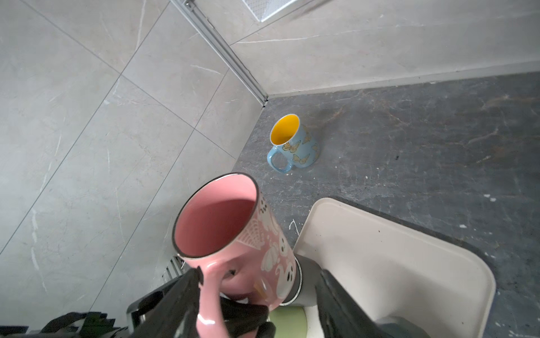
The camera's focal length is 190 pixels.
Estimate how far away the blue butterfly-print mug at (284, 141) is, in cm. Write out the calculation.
Real span ≈ 12.7 cm
Opposite edges: (273, 126), (303, 167)
Span in the image = √((303 − 273)² + (167 − 126)²) = 51 px
Depth = focal length × real span ÷ span in the image = 190 × 12.7 ÷ 51 = 47.3 cm
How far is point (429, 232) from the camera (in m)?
0.300
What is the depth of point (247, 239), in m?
0.143
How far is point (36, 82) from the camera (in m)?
0.456
